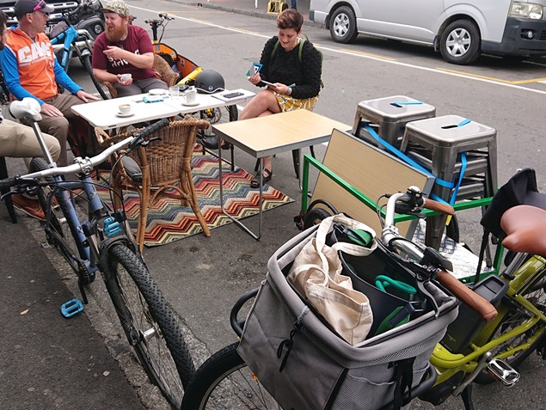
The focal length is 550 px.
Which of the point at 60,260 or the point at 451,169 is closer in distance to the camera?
the point at 451,169

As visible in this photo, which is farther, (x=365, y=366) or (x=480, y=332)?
(x=480, y=332)

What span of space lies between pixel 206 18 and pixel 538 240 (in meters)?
15.0

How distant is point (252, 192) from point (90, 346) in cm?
238

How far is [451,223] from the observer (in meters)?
3.48

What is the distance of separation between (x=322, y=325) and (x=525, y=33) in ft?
32.6

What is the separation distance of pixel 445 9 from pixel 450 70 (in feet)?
4.41

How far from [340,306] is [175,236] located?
111 inches

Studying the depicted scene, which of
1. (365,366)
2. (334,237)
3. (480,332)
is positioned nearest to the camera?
(365,366)

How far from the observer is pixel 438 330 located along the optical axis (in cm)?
170

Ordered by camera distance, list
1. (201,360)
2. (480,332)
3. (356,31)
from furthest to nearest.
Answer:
(356,31)
(201,360)
(480,332)

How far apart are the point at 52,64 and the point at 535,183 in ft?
14.0

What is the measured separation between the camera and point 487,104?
26.5 ft

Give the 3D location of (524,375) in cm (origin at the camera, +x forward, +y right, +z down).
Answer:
(309, 134, 91)

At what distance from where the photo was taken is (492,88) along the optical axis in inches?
356

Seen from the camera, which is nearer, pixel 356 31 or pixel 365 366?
pixel 365 366

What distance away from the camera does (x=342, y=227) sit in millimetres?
2009

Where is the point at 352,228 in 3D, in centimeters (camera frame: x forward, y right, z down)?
(200, 28, 8)

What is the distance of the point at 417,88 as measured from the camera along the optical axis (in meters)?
8.74

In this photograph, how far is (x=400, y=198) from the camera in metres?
2.31

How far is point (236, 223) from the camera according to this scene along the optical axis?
4488 mm

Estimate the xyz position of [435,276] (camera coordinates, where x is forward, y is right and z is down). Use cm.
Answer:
(177, 50, 22)

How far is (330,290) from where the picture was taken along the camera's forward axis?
1621mm
